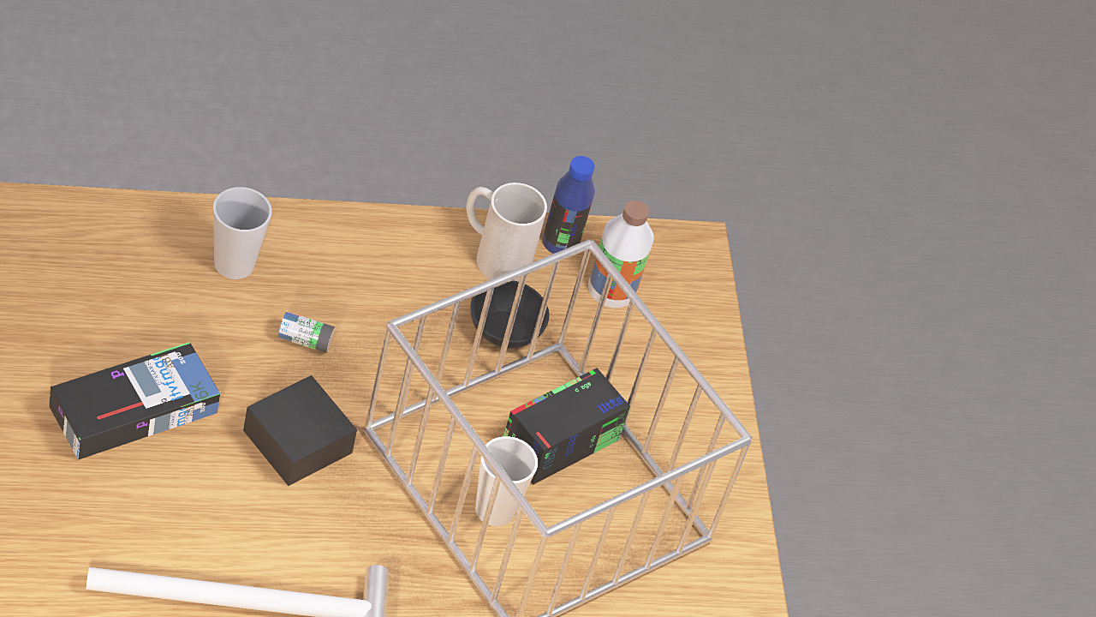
Which is closer: the spot at pixel (801, 140), the cup at (239, 230)? Answer: cup at (239, 230)
Give the depth of the box at (300, 430) relative to the camera. In m, please. Round it. Digits only. Answer: 3.3
How much distance separates the camera from the spot at pixel (452, 202)? In m, please. Round it. Digits only. Answer: 4.8
distance from camera to the spot at pixel (246, 523)? In m, please. Round it. Digits only. Answer: 3.3
